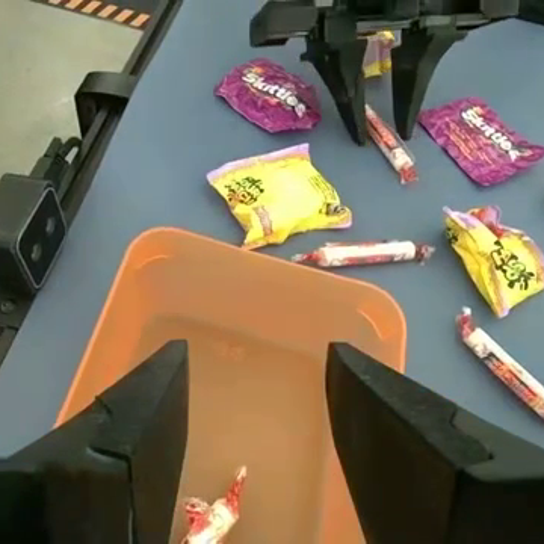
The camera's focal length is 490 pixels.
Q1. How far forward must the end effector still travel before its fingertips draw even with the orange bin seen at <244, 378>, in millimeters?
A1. Around 126 millimeters forward.

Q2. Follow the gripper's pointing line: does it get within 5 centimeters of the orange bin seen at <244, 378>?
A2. No

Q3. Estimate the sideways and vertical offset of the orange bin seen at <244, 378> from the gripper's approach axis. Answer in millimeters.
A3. The gripper should go 2 millimeters right and 86 millimeters down.

